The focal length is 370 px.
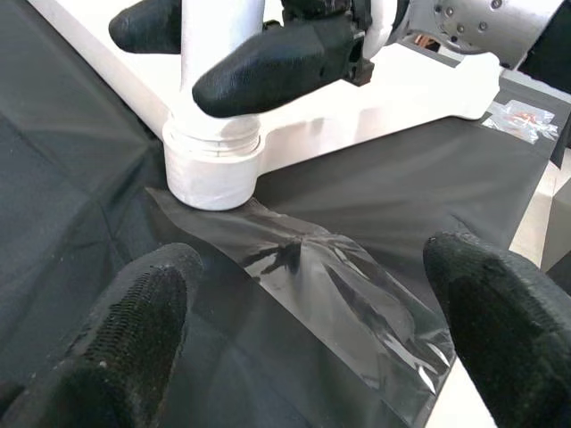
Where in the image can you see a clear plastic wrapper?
(331,285)

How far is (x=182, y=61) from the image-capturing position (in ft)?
0.579

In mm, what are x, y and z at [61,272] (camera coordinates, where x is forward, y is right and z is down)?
(170, -107, 28)

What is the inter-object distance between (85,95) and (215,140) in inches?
6.23

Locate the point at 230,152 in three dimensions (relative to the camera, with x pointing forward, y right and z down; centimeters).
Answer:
(19.8, -3.2, -3.4)

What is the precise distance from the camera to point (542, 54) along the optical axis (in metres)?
0.187

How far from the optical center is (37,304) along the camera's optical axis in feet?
0.511

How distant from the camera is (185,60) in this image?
175mm

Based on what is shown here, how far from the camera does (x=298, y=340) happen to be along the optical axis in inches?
6.79

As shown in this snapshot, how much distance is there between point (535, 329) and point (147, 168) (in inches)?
8.92

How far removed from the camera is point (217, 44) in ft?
0.530

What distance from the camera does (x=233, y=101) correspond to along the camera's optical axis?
123 millimetres

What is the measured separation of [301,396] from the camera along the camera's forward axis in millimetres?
153

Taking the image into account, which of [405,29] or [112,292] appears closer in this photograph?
[112,292]

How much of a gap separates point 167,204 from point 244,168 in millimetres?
53

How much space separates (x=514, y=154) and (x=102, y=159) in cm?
39.4

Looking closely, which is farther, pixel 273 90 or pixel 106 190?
pixel 106 190

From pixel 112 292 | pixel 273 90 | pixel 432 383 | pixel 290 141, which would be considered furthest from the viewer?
pixel 290 141
